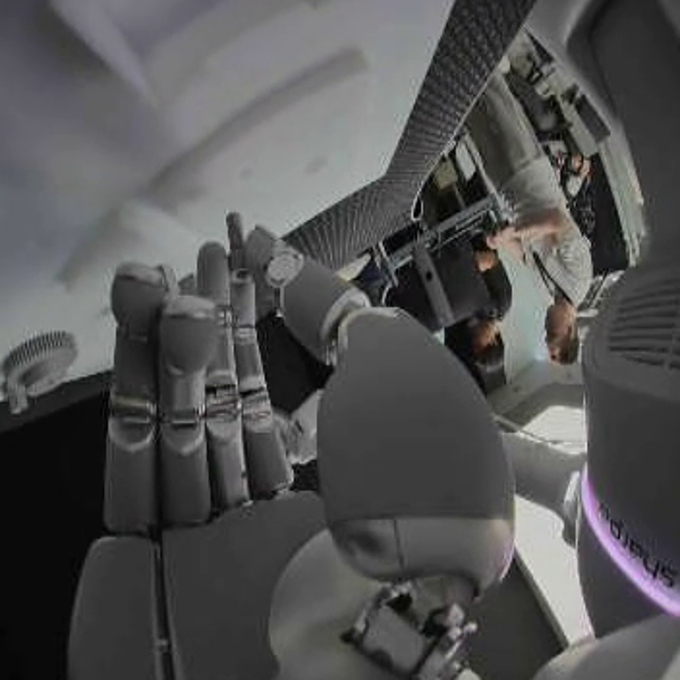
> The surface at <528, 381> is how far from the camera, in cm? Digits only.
286.0
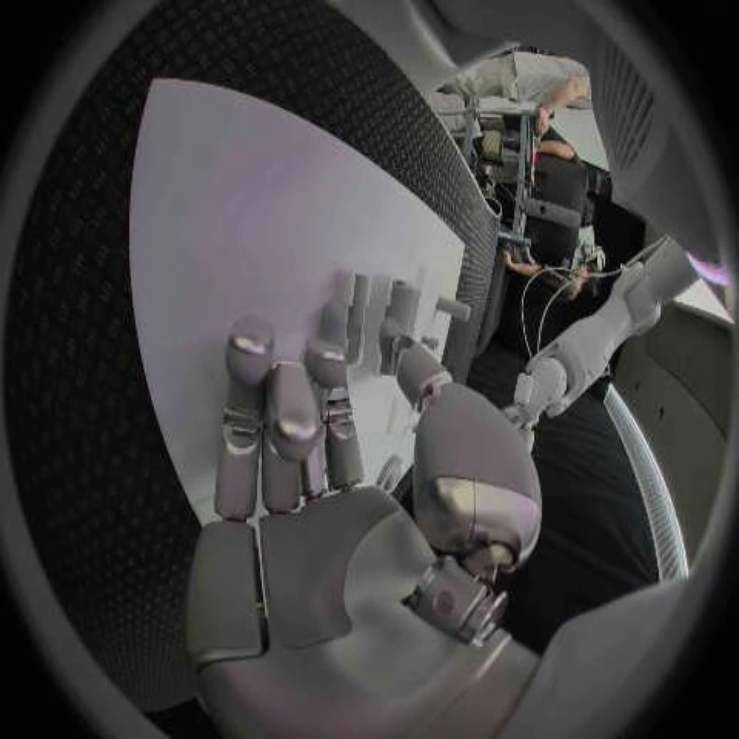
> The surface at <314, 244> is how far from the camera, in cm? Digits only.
10.9
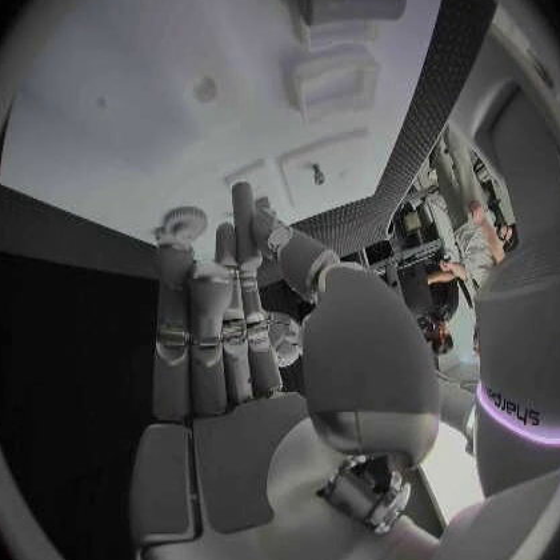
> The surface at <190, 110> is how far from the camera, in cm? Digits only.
10.7
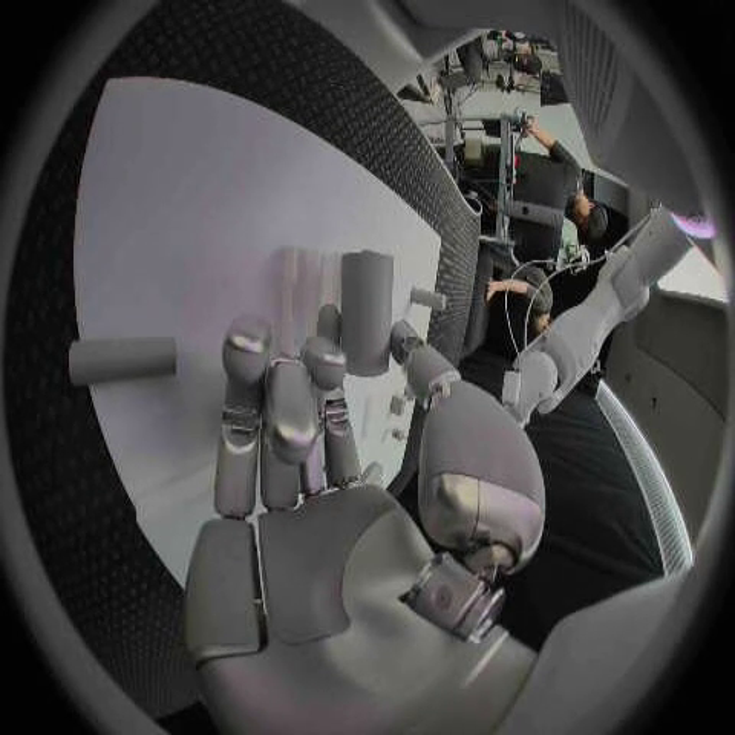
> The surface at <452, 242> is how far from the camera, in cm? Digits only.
35.6
